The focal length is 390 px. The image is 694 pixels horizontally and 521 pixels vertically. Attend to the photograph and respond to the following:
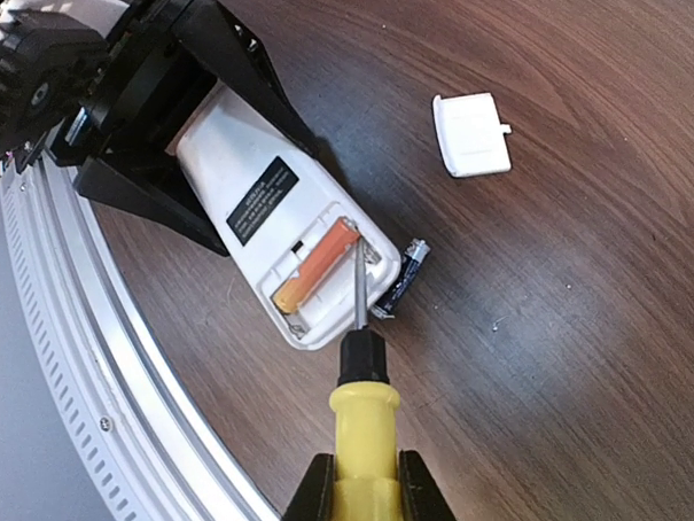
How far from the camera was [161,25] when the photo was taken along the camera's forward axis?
12.1 centimetres

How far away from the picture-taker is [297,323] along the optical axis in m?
0.147

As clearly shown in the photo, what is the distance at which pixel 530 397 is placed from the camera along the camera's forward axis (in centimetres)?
16.3

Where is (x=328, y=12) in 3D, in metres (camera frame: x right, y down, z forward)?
(-0.015, -0.182, 0.246)

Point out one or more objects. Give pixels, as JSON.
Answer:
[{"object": "dark battery", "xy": [403, 274]}]

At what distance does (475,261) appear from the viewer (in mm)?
184

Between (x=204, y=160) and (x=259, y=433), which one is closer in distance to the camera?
(x=204, y=160)

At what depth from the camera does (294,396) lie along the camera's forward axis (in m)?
0.194

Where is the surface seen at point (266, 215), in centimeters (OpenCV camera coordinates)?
(-3.2, -1.8, 15.2)

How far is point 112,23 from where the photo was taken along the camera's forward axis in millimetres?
119

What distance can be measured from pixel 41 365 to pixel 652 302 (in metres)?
0.433

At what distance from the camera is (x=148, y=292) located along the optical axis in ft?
0.770

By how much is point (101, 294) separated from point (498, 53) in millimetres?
316

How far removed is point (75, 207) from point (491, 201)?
32.3cm

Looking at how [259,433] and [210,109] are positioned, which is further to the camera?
[259,433]

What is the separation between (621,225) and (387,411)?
161 mm

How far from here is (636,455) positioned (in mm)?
140
